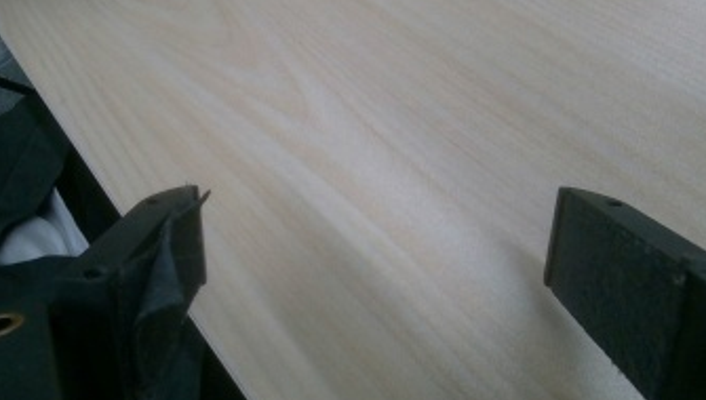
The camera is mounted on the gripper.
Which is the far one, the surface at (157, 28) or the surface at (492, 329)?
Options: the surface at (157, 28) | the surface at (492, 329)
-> the surface at (157, 28)
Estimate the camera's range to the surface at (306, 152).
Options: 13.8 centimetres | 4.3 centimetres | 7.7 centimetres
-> 13.8 centimetres
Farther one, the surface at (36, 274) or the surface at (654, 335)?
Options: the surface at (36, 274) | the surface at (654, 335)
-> the surface at (36, 274)
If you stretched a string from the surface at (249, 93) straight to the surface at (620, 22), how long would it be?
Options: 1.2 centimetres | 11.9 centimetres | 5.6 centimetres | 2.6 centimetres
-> 11.9 centimetres
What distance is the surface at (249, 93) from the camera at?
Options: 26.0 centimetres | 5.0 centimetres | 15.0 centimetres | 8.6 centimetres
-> 15.0 centimetres
